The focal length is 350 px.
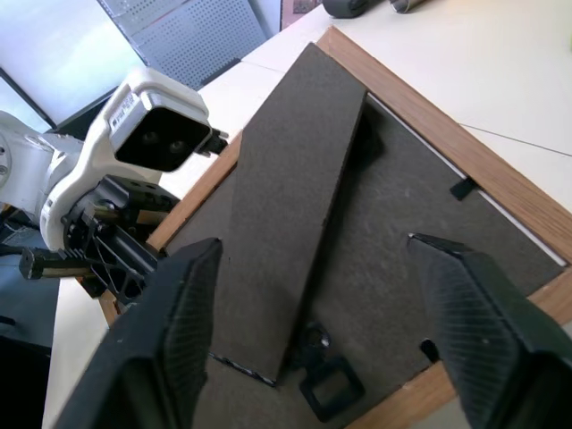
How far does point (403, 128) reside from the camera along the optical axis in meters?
0.12

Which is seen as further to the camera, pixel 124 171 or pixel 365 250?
pixel 124 171

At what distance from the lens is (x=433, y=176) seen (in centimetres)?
11.1

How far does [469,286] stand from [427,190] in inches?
1.81

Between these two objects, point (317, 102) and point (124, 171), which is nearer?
point (317, 102)

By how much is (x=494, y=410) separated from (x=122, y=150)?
0.18 m

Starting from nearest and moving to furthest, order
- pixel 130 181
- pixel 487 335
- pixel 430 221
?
pixel 487 335
pixel 430 221
pixel 130 181

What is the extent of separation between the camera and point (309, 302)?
0.12 metres

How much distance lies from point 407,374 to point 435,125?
78 mm

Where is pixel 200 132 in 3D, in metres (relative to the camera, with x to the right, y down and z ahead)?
(-0.044, -0.044, 0.190)

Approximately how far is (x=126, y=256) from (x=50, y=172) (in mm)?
99

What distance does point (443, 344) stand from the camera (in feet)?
0.26

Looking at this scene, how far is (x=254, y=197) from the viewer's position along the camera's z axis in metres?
0.13

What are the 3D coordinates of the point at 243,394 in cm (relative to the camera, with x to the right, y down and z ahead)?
(-1.4, 6.6, 12.7)

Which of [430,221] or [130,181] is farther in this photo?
[130,181]

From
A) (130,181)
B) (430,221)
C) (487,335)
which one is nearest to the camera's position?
(487,335)

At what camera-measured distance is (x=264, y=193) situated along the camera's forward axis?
128 millimetres

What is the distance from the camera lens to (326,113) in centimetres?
12.4

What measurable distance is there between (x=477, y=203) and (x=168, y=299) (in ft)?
0.29

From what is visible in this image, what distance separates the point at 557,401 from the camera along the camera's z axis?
0.06 m

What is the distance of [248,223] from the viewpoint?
13.1cm

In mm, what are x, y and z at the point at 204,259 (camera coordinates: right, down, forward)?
(-18, 11, 84)

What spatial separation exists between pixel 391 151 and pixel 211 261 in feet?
0.23
